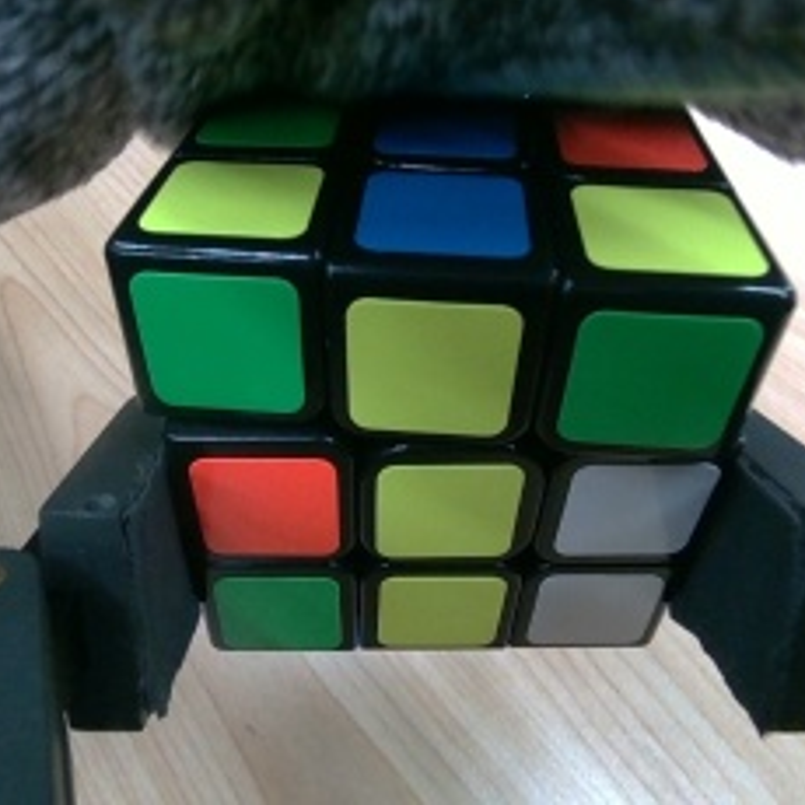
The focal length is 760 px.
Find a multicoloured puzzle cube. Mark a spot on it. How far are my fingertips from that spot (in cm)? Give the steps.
Where the fingertips would meet: at (425, 428), depth ≈ 11.2 cm
Multicoloured puzzle cube: at (439, 369), depth ≈ 6.6 cm
Ahead = object depth − fingertip depth = 6.6 − 11.2 = -4.6 cm
Right of the fingertips ≈ -0.2 cm
Down from the fingertips ≈ -0.8 cm
Total distance = √(ahead² + right² + down²) = √((-4.6)² + (-0.2)² + (-0.8)²) = 4.7 cm
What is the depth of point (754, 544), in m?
0.073
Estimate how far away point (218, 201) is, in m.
0.066
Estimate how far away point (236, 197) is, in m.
0.066
